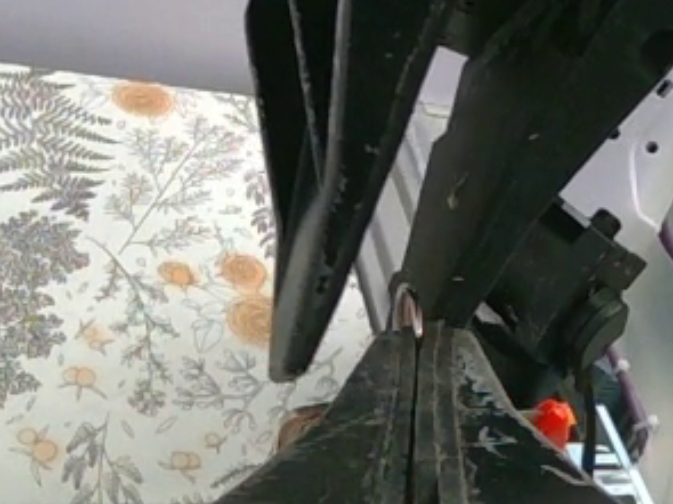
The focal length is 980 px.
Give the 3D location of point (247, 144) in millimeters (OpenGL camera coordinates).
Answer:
(-59, 74, -683)

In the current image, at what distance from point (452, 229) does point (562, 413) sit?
368mm

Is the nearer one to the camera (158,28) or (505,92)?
(505,92)

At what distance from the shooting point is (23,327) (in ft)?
1.680

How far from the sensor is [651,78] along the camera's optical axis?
151 millimetres

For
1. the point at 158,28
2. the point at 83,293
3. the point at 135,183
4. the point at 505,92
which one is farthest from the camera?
the point at 158,28

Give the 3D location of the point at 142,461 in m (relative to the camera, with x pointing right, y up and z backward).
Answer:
(-0.088, -0.097, -0.467)

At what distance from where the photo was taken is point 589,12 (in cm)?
14.9

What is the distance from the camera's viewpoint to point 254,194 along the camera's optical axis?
2.111 feet

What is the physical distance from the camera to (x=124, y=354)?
51.4cm

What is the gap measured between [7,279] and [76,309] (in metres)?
0.040

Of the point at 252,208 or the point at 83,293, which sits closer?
the point at 83,293

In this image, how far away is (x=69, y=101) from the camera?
666mm

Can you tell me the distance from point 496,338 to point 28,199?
0.286 m

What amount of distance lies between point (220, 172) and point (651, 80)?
1.691 ft

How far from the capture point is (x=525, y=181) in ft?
0.525

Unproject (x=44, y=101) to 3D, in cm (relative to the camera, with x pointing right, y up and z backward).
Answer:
(-18.8, 9.9, -65.9)

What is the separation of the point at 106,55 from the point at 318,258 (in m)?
0.599

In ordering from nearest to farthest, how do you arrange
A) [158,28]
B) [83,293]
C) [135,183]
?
[83,293], [135,183], [158,28]

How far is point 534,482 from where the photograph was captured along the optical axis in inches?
3.33

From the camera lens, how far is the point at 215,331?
54.3 cm

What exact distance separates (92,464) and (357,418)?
383mm

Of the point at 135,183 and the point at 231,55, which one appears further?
the point at 231,55
